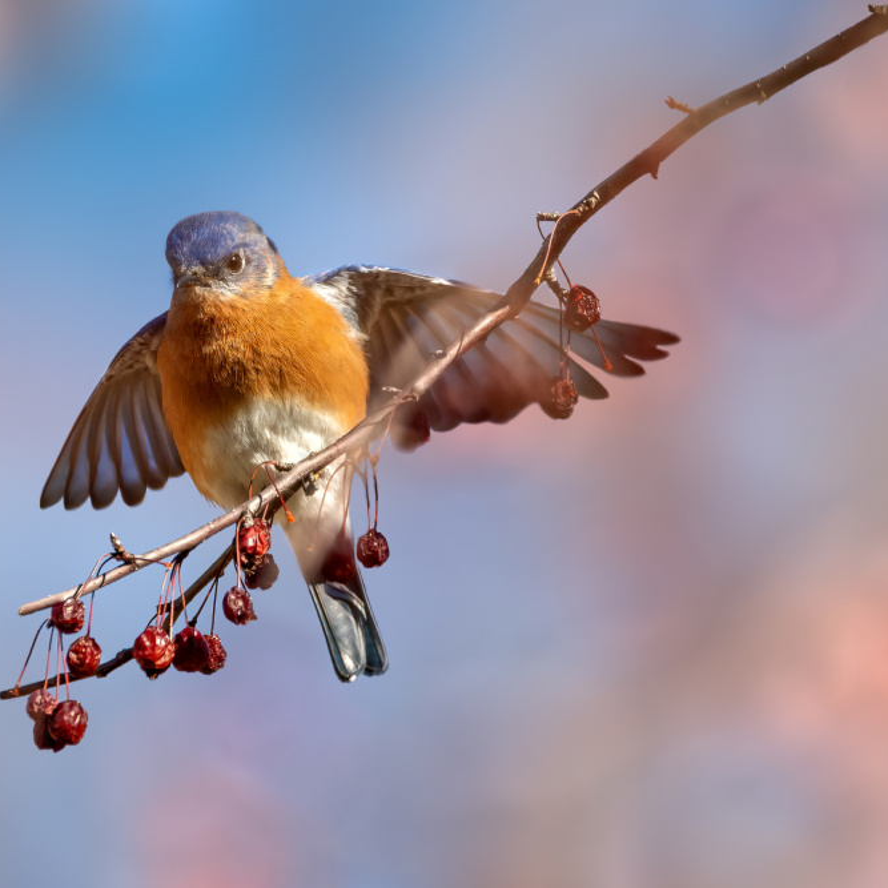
Q1. The bird — how wide is it in reality?
A) 6.1 inches
B) 9.8 inches
A1. A)

Q2. Estimate the camera's range to the bird.
A) 13.2 inches
B) 21.6 inches
A2. A)

